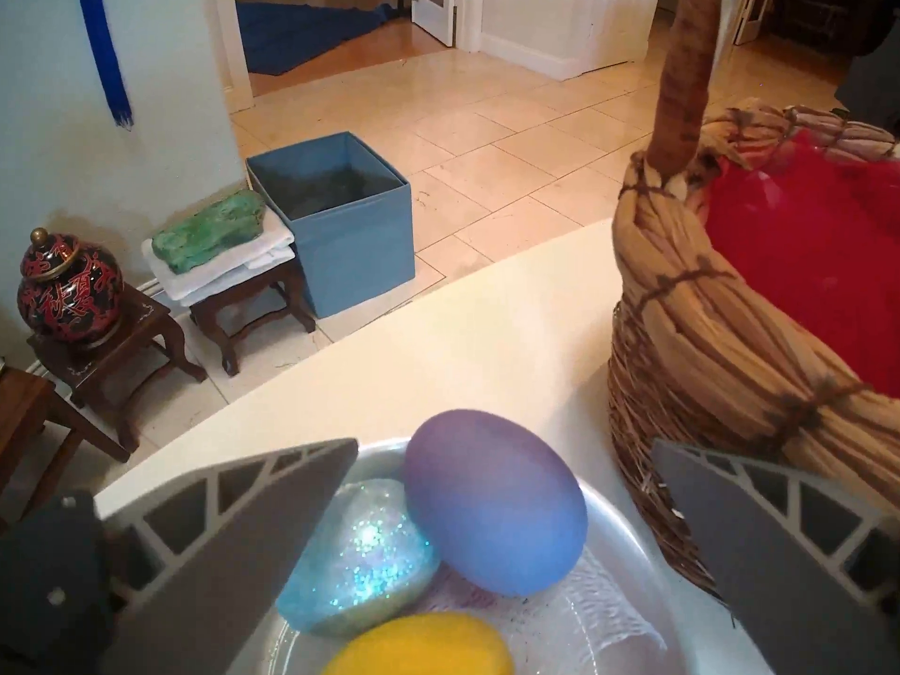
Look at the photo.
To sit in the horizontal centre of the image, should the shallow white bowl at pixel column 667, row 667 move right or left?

Left.

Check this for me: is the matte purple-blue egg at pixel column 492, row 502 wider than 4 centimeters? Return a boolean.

True

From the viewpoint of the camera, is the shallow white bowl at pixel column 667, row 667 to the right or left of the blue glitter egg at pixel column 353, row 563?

Right.

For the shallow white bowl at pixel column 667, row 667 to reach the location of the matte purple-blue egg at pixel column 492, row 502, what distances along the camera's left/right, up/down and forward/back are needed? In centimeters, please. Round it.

Left by 5 centimeters, up by 5 centimeters, back by 0 centimeters.

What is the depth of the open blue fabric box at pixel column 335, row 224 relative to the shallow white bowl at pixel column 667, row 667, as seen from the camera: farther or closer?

Farther.

